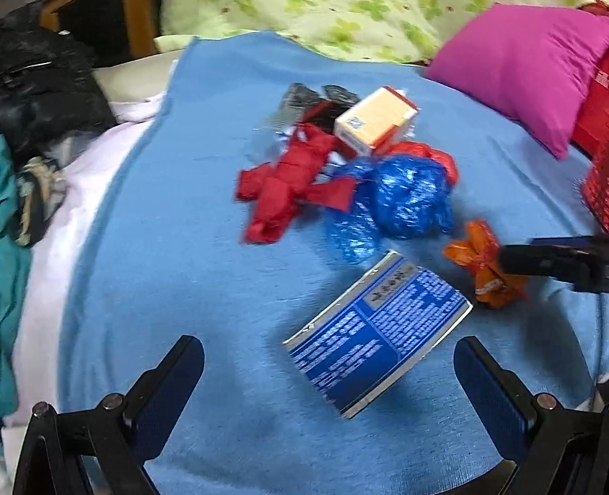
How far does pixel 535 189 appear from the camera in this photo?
0.280 metres

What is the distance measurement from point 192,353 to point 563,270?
184mm

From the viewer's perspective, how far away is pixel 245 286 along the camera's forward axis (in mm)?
215

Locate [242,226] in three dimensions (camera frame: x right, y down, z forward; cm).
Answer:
(-5.4, -1.8, 25.2)

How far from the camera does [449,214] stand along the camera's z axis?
0.205 meters

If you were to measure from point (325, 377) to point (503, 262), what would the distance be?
132 millimetres

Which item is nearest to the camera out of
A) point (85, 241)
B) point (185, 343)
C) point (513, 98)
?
point (185, 343)

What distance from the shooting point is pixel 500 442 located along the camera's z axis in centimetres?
5.7

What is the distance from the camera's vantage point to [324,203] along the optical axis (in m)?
0.209

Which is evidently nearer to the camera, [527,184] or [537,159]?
[527,184]

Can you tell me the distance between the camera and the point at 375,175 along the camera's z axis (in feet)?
0.697

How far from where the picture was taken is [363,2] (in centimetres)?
69.7

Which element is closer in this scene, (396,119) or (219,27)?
(396,119)

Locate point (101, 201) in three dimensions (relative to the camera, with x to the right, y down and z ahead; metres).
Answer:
(-0.239, -0.055, 0.283)

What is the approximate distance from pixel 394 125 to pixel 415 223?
0.118 metres

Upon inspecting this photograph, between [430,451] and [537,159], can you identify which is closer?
[430,451]

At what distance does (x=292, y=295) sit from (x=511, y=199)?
263 mm

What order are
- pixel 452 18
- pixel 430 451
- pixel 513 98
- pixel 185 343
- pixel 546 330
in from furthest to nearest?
pixel 452 18 > pixel 513 98 > pixel 546 330 > pixel 430 451 > pixel 185 343

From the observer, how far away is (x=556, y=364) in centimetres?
14.9

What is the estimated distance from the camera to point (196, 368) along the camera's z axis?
100 mm

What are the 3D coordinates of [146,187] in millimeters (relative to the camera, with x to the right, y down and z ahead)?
(-185, -71, 304)

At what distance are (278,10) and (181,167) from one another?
667 mm

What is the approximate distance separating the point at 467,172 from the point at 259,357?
298mm
